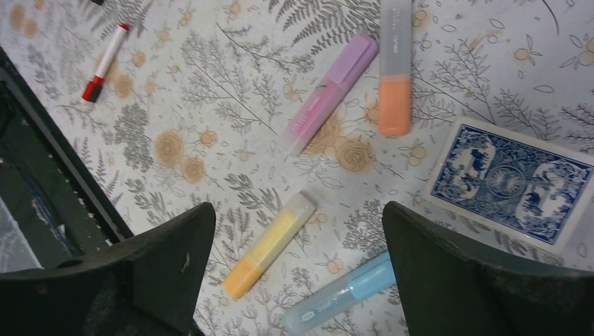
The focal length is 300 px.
> Measure the yellow cap seen at (242,278) to the yellow-orange highlighter seen at (398,50), straight line.
That's roughly 235 millimetres.
> Does the yellow cap seen at (242,278) fit in 60 millimetres of space side to side? Answer yes or no.
Yes
> Could you estimate how far the yellow-orange highlighter seen at (398,50) is from the camera?
Estimated at 231 millimetres.
> Looking at this photo, what's the depth of the yellow cap seen at (242,278)?
Around 278 millimetres.
